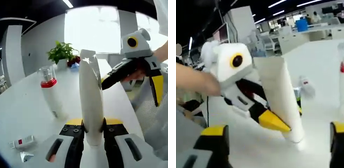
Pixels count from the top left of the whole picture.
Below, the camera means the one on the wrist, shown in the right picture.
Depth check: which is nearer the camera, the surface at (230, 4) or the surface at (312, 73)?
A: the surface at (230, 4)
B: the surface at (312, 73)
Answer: B
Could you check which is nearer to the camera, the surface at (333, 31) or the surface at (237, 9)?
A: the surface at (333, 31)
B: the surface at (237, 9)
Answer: A
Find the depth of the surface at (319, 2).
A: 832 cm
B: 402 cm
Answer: B
